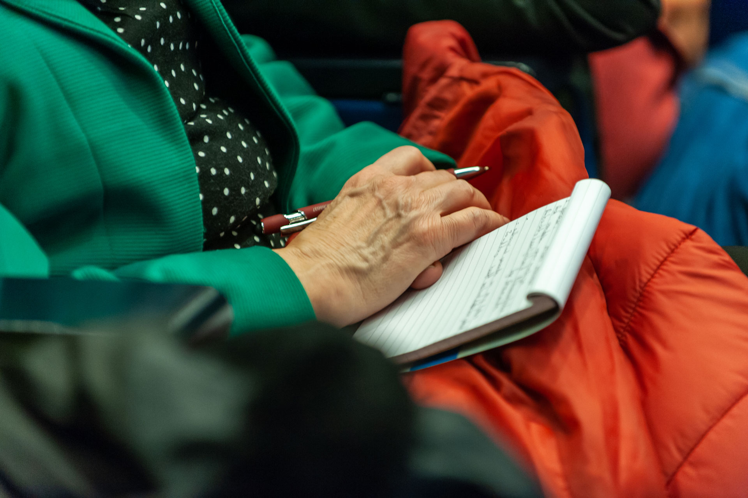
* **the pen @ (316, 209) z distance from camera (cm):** 42
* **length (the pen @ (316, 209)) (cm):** 15
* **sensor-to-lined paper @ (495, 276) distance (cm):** 31
